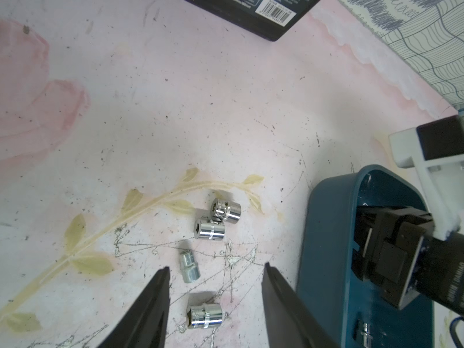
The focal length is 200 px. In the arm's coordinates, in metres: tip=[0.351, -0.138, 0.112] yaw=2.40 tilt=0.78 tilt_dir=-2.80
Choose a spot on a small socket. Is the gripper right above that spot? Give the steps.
Small socket: at (210, 230)
Spot straight below the gripper: (173, 247)
Gap right in the image ≈ 0.029 m
Gap up in the image ≈ 0.016 m
Image right, in the arm's axes = (cos(yaw), sin(yaw)) = (cos(2.40), sin(2.40)) = (-0.737, 0.675)
Image up, in the arm's axes = (-sin(yaw), cos(yaw)) = (-0.675, -0.737)
Move = gap right · image right + gap up · image up = 0.029 · (-0.737, 0.675) + 0.016 · (-0.675, -0.737) = (-0.032, 0.008) m
Target = tip + move = (0.351, -0.138) + (-0.032, 0.008) = (0.319, -0.130) m
Length of the move = √((-0.032)² + 0.008²) = 0.033 m
Lined up (within 0.02 m)? 0.033 ≥ 0.02, so no
